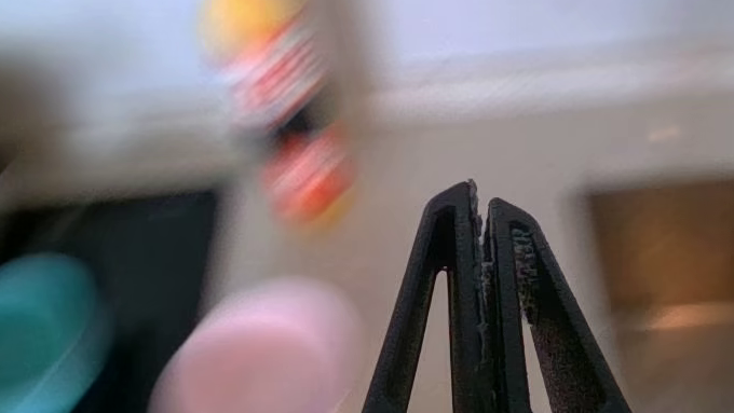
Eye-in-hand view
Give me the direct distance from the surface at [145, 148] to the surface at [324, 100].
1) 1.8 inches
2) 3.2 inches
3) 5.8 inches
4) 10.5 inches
4

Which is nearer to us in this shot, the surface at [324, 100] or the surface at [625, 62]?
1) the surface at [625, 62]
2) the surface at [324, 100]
2

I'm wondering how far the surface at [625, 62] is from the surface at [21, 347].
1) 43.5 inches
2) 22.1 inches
2

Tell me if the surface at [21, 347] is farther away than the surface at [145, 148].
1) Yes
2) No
2

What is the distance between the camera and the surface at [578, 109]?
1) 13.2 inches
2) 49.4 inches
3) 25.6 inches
3

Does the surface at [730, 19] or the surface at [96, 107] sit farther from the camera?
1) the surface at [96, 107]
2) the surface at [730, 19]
1

